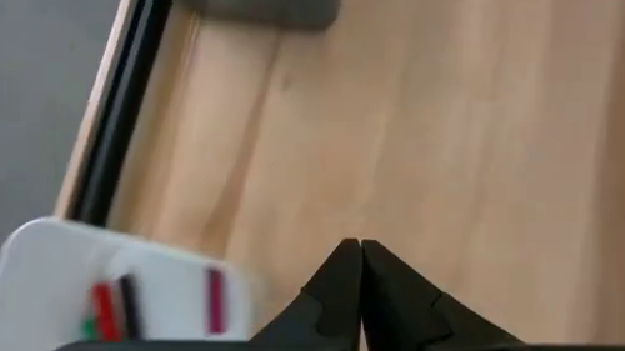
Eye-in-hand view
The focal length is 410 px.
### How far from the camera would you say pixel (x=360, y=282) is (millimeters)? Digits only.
79

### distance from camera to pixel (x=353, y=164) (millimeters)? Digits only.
275

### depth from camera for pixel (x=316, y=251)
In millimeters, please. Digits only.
268

